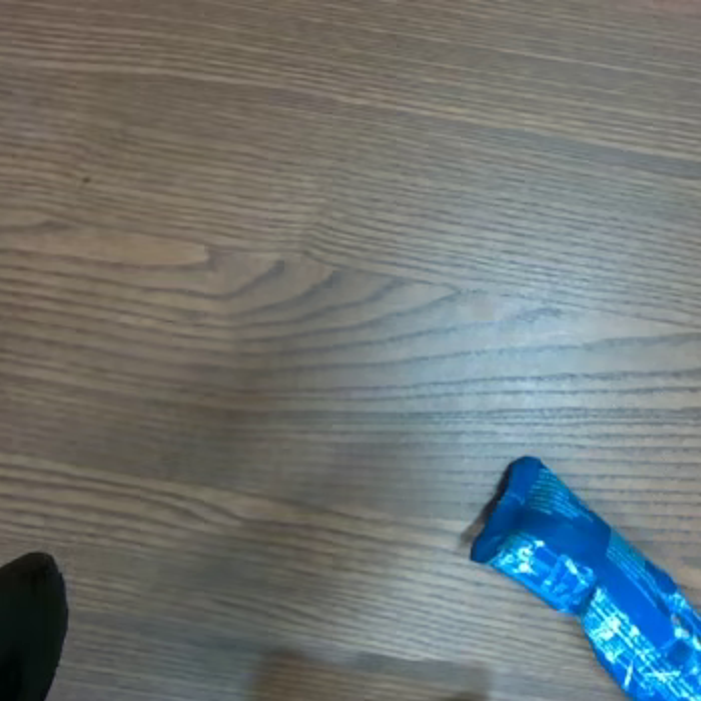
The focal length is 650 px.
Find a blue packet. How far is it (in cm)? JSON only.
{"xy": [549, 543], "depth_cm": 30.7}
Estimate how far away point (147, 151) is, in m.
0.341
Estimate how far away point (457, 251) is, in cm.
34.5
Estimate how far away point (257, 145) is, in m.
0.344
